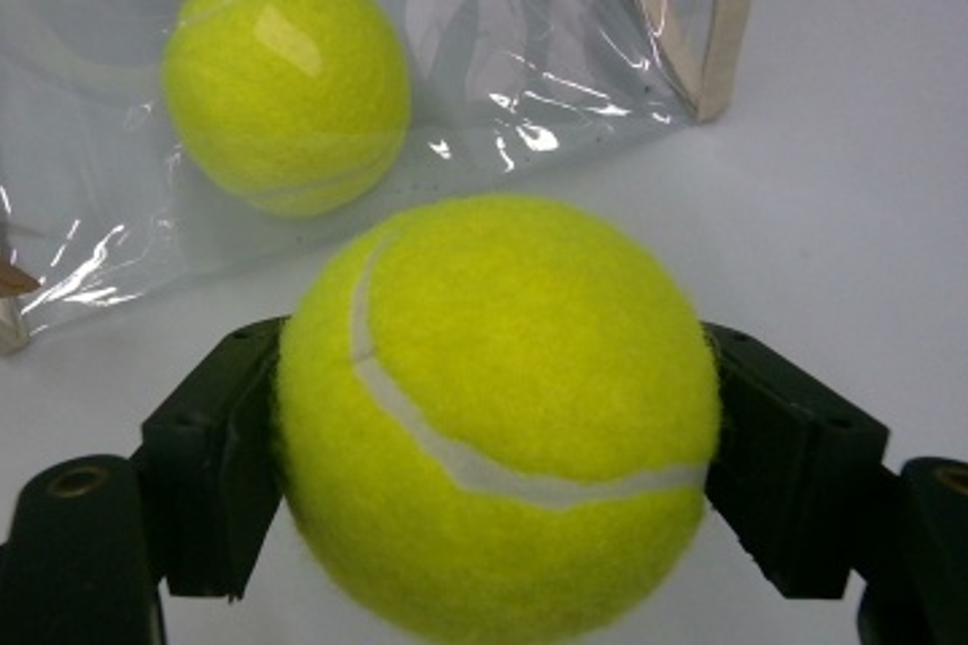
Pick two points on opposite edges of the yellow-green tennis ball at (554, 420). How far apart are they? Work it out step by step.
Actual size ≈ 5.8 cm
Edge pixels: (278, 420), (716, 420)
Size in the image = 716 - 278 = 438 px
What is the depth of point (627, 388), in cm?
6.9
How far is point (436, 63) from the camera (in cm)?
20.7
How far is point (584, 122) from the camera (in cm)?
20.2
